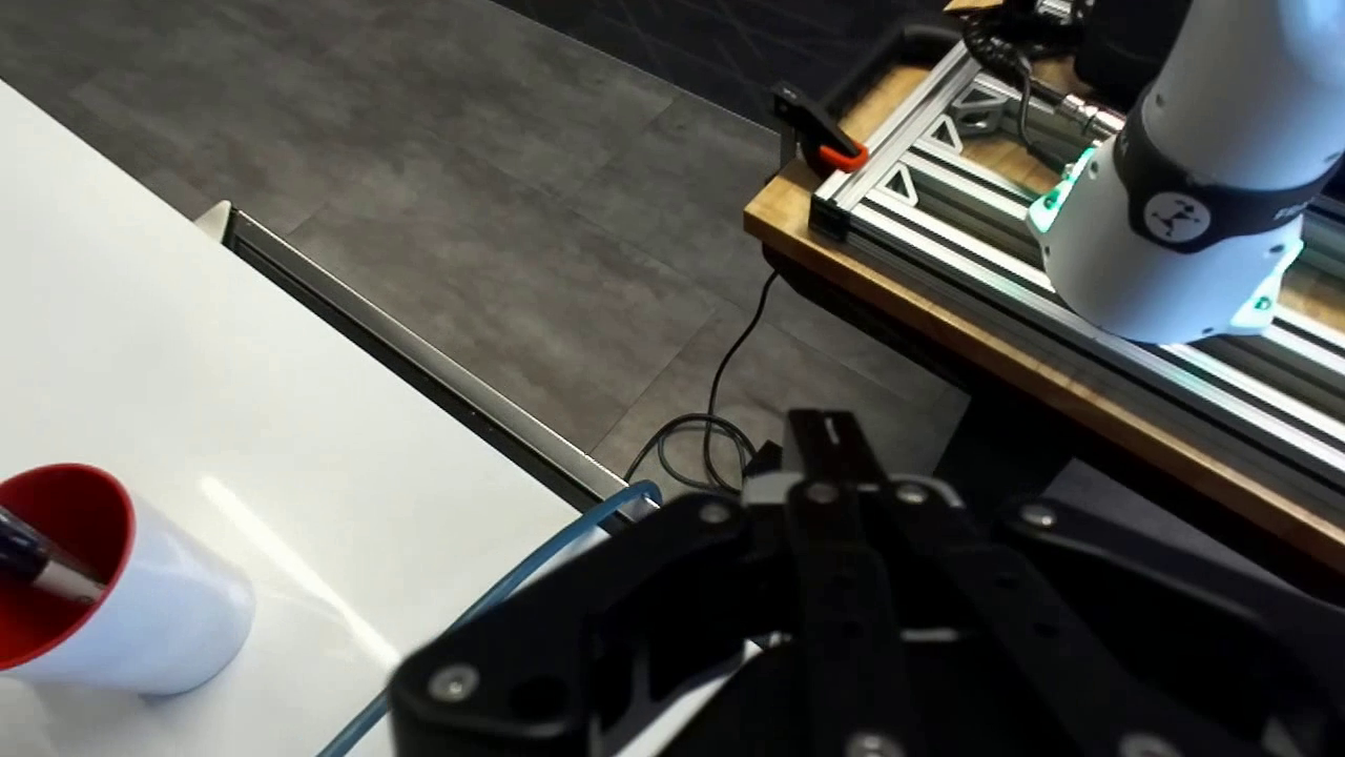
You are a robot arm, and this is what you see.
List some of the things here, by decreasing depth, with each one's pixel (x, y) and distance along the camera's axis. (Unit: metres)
- black and orange clamp: [805, 125], 0.688 m
- aluminum profile frame: [922, 210], 0.653 m
- white and red cup: [171, 613], 0.357 m
- black marker: [26, 555], 0.345 m

